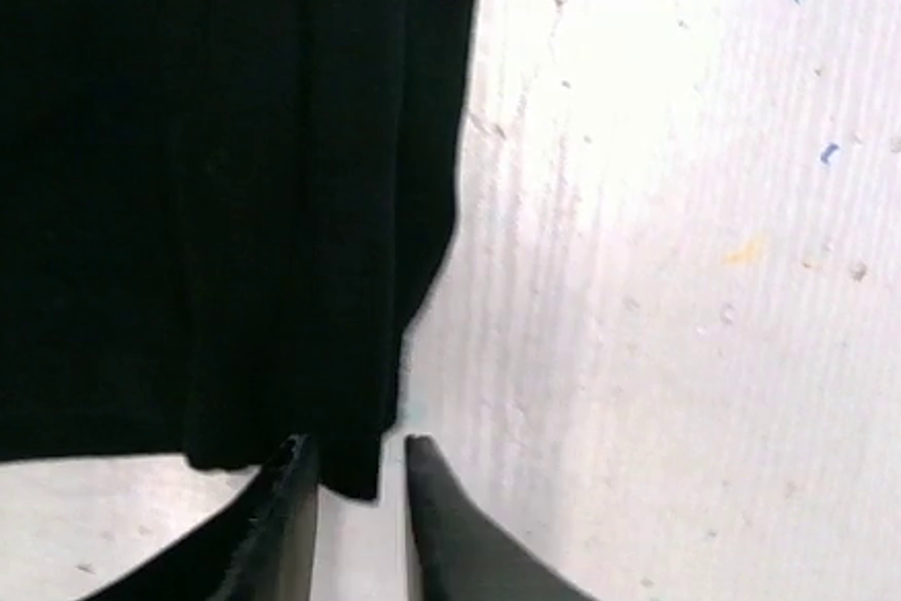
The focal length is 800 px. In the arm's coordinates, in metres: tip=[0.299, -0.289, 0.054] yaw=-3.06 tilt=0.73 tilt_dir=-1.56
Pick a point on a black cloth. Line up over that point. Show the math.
Black cloth: at (99, 91)
Going straight down, the gripper lands at: (361, 412)
Gap right in the picture ≈ -0.055 m
Gap up in the picture ≈ 0.069 m
Picture right, in the arm's axes = (cos(yaw), sin(yaw)) = (cos(-3.06), sin(-3.06)) = (-0.997, -0.082)
Picture up, in the arm's axes = (-sin(yaw), cos(yaw)) = (0.082, -0.997)
Move = gap right · picture right + gap up · picture up = -0.055 · (-0.997, -0.082) + 0.069 · (0.082, -0.997) = (0.060, -0.064) m
Target = tip + move = (0.299, -0.289) + (0.060, -0.064) = (0.359, -0.353) m
Length of the move = √(0.060² + (-0.064)²) = 0.088 m
Lined up to begin with (within 0.02 m)? 0.088 ≥ 0.02, so no
